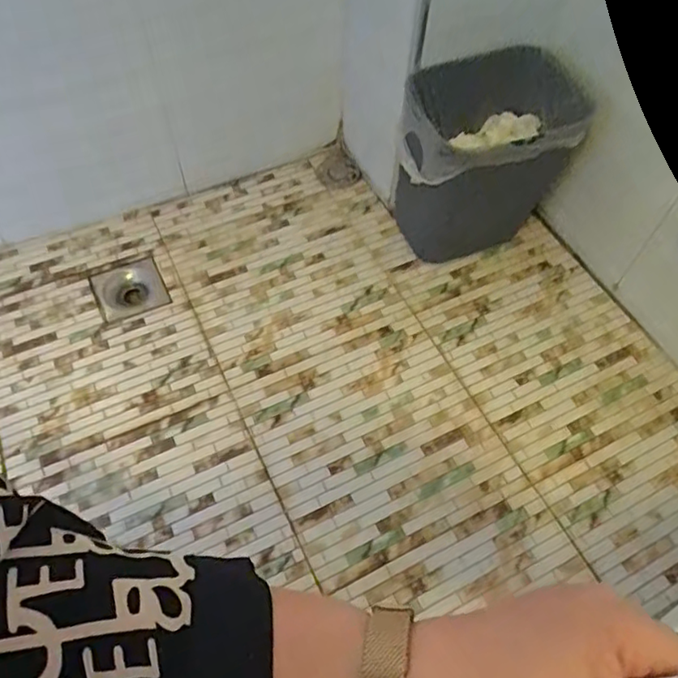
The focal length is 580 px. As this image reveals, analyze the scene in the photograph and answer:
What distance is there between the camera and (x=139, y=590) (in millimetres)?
217

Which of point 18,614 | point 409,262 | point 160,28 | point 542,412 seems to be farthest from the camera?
point 409,262

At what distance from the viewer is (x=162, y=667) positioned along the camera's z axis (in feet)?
0.658

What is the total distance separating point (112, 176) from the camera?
96.8 cm

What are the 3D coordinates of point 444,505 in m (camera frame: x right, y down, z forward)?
(0.134, 0.211, 0.740)

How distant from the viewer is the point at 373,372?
83.5 centimetres

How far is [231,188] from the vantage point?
3.338ft

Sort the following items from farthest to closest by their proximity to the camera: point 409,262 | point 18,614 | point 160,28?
1. point 409,262
2. point 160,28
3. point 18,614

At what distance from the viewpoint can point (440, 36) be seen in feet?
2.448

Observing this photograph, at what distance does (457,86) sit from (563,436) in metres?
0.504

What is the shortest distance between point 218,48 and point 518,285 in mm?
573

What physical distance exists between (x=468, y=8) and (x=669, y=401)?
1.953ft

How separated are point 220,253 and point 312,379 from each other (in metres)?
0.274

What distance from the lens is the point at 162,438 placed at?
0.771m

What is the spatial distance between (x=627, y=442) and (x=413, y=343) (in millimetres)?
319

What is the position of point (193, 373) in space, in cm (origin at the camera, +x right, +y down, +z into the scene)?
(-20.6, 4.9, 82.8)

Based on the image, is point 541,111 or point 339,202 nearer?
point 541,111

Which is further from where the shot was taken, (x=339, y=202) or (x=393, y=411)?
(x=339, y=202)

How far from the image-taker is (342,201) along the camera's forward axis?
3.305 feet

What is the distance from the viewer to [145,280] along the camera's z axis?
0.922 m

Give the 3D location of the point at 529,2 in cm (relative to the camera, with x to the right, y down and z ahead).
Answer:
(24.8, -43.8, 76.0)

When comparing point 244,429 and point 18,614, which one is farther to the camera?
point 244,429

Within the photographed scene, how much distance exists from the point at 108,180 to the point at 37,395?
385 millimetres
